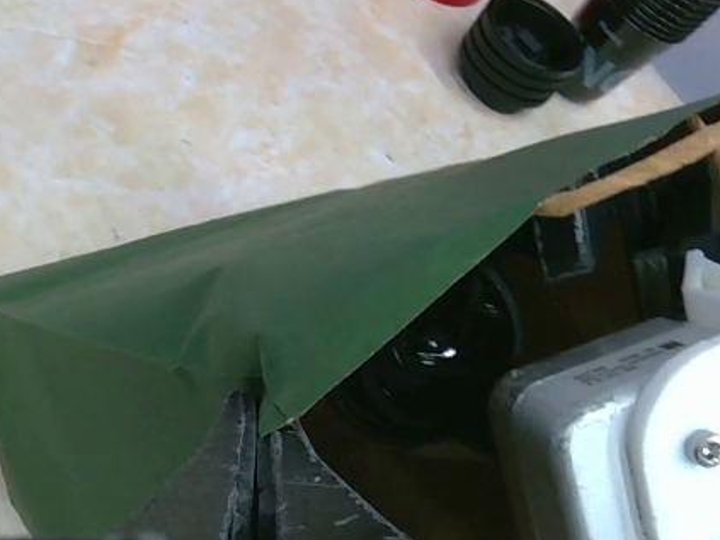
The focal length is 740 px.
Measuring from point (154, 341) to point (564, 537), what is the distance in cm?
9.8

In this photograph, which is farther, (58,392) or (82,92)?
(82,92)

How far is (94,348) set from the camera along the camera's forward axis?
0.626 ft

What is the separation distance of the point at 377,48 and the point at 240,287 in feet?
1.64

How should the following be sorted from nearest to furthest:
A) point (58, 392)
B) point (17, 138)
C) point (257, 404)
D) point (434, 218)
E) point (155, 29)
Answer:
point (257, 404)
point (434, 218)
point (58, 392)
point (17, 138)
point (155, 29)

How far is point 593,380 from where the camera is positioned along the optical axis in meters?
0.12

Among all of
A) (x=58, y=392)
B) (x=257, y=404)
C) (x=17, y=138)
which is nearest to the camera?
(x=257, y=404)

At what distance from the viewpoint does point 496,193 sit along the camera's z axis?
6.73 inches

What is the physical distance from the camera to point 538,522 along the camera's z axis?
130mm

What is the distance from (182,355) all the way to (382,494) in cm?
15.7

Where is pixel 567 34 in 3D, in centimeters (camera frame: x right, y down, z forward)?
(16.7, -19.2, 64.5)

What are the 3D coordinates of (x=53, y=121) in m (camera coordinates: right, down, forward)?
(-0.194, -0.094, 0.449)

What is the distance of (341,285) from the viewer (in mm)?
148

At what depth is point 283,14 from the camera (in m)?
0.59

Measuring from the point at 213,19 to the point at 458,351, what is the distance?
0.39 metres

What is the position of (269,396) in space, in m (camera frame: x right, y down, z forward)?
(-0.016, 0.023, 0.130)

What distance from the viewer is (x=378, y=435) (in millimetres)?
279

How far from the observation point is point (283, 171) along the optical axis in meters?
0.52

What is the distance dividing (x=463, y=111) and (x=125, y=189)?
305 millimetres

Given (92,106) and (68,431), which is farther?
(92,106)

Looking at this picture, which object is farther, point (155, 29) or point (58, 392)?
point (155, 29)

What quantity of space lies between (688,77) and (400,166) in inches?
17.13

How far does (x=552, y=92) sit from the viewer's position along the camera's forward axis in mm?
637
